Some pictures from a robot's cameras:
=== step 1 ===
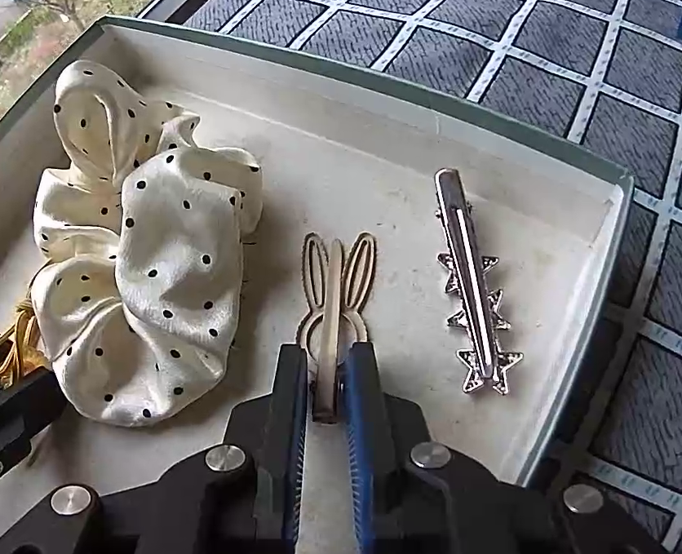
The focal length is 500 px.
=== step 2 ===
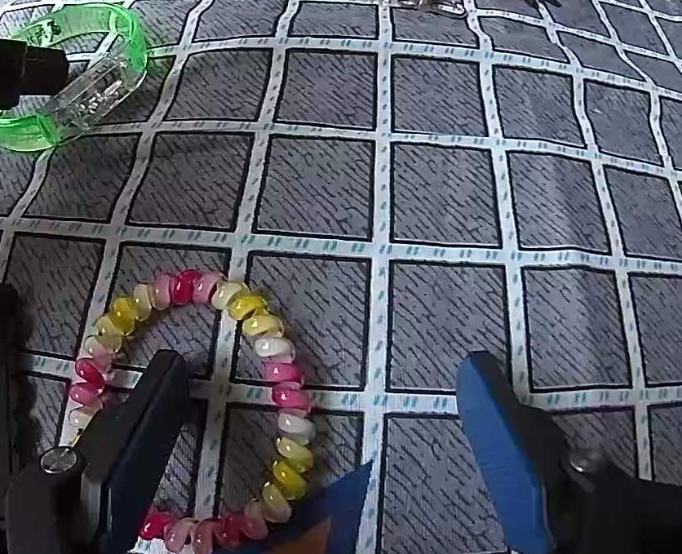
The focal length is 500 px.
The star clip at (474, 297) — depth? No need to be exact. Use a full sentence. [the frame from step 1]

The photo places the star clip at (474, 297) at a depth of 13 cm.

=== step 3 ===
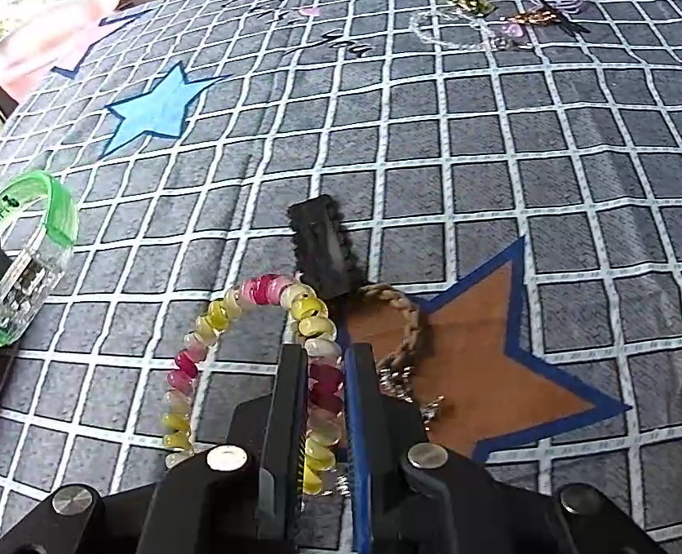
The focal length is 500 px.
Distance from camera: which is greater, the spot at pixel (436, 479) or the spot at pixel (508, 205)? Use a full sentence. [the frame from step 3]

From the camera's viewpoint, the farther of the spot at pixel (436, 479) and the spot at pixel (508, 205) is the spot at pixel (508, 205).

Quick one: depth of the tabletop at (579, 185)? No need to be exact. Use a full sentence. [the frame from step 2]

Along the camera's viewing axis, the tabletop at (579, 185) is 16 cm out.

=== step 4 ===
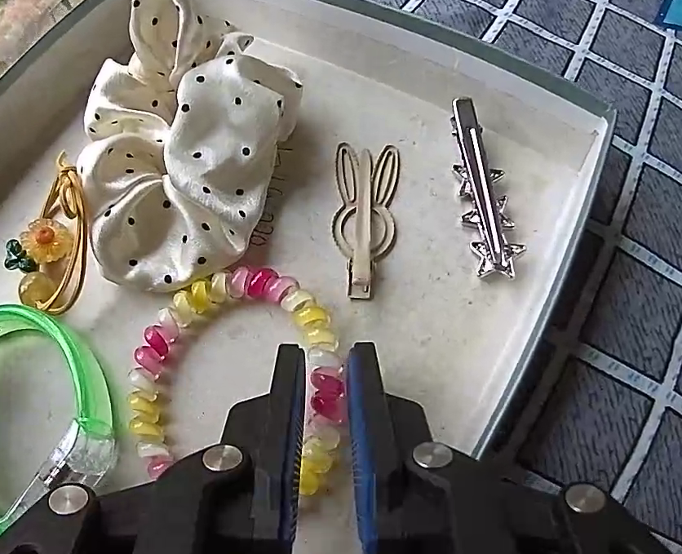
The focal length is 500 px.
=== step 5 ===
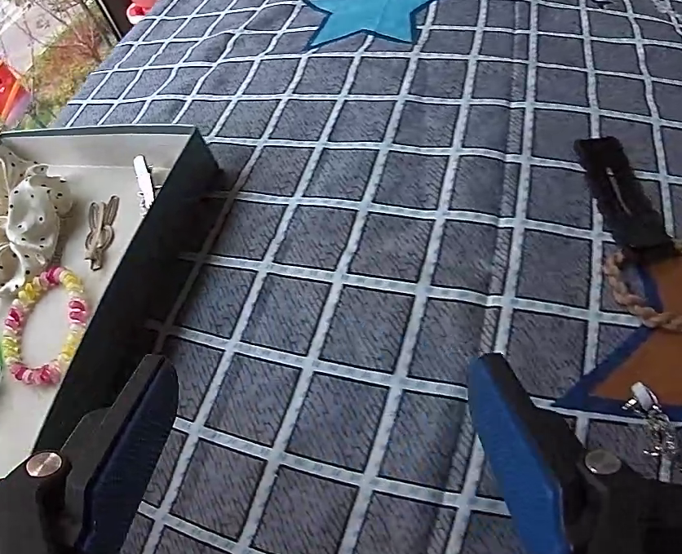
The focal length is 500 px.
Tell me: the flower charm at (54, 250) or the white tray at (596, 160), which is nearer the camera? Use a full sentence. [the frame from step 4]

Between the flower charm at (54, 250) and the white tray at (596, 160), the one closer to the camera is the white tray.

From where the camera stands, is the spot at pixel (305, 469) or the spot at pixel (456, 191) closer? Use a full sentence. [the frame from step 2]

In the comparison between the spot at pixel (305, 469) and the spot at pixel (456, 191), the closer to the camera is the spot at pixel (305, 469).

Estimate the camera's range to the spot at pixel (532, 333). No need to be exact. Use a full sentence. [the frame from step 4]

The distance between the lens and the spot at pixel (532, 333) is 11 cm.

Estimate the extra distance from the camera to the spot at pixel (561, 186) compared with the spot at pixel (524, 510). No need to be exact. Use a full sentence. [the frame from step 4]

The spot at pixel (561, 186) is more remote from the camera than the spot at pixel (524, 510) by 9 cm.

